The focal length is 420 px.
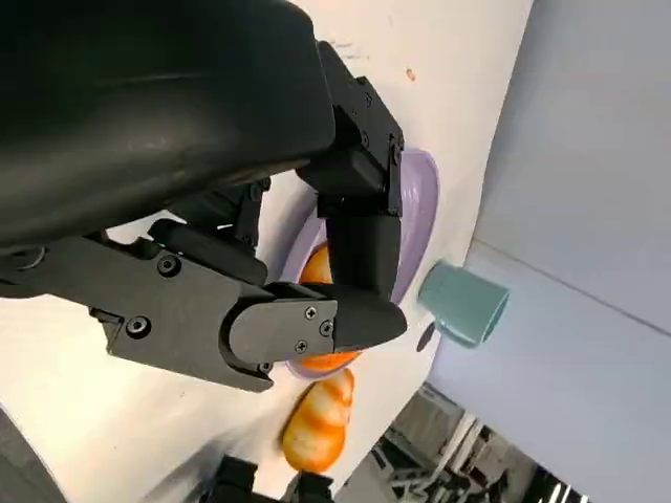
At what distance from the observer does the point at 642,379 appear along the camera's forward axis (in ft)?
1.624

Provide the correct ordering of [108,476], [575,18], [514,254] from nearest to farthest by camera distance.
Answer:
[108,476], [575,18], [514,254]

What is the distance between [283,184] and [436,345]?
1.680ft

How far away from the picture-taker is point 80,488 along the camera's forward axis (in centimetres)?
22.0

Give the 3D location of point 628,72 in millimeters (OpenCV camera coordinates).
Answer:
(278, -175, 395)

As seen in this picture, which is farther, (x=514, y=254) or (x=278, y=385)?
(x=514, y=254)

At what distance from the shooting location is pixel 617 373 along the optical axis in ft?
1.680

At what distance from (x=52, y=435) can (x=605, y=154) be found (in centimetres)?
51.6

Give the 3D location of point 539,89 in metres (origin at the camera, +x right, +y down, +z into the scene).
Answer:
(0.218, -0.181, 0.450)

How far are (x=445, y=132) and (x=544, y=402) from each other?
43.8 centimetres

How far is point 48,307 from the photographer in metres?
0.165

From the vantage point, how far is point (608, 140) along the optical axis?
42.5cm

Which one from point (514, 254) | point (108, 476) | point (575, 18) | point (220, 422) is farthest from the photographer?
point (514, 254)

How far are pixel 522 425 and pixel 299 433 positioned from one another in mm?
433

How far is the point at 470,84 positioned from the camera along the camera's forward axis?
0.389m

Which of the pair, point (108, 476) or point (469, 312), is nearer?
point (108, 476)

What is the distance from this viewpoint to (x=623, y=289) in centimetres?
47.2

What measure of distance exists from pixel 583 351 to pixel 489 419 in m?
0.214

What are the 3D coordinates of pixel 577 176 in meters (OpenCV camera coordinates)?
(0.263, -0.086, 0.457)

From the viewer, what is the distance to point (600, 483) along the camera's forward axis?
0.587m

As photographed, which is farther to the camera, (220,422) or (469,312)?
(469,312)

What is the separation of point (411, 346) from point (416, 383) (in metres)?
0.150

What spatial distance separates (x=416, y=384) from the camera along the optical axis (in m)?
0.693
